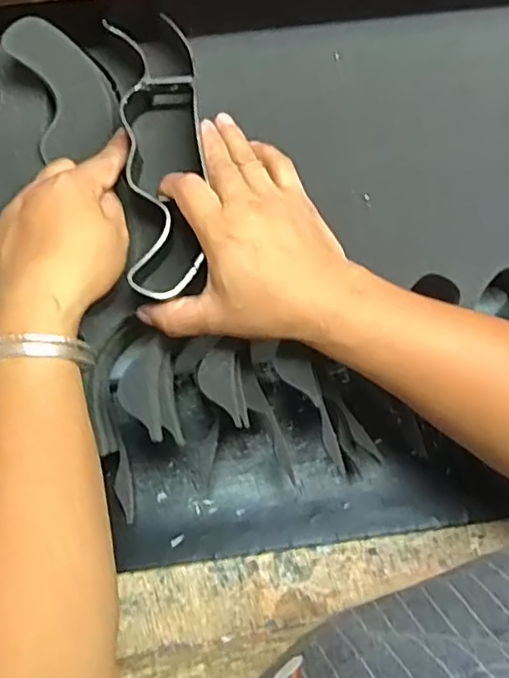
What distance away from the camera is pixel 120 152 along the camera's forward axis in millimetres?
400

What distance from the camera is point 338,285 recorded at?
365 millimetres

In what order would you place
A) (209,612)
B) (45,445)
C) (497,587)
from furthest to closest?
1. (209,612)
2. (45,445)
3. (497,587)

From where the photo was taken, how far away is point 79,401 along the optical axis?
13.19 inches

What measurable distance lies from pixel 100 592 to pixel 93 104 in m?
0.306

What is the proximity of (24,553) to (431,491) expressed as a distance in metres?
0.303

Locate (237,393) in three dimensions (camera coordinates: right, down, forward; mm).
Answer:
(-11, 36, 410)

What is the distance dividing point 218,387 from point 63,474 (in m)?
0.122

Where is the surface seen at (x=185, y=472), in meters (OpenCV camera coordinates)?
(-0.054, 0.103, 0.474)

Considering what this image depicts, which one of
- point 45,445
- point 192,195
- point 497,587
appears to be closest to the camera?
point 497,587

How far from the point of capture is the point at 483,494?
1.513 ft

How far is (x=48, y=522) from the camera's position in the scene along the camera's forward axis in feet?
0.983

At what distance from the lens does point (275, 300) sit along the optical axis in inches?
14.20

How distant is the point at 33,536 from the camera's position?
29.4 cm

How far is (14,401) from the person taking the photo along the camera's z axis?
30.8cm

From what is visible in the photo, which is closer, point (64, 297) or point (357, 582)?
point (64, 297)

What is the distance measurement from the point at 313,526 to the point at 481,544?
12.8 centimetres

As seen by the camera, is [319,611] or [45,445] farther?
[319,611]

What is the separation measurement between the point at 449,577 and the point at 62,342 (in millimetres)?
232

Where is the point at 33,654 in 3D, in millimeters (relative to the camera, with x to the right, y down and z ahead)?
(-99, 142, 279)

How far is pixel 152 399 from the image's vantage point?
0.400 m

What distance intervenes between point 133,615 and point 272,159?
0.334m

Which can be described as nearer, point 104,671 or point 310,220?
point 104,671
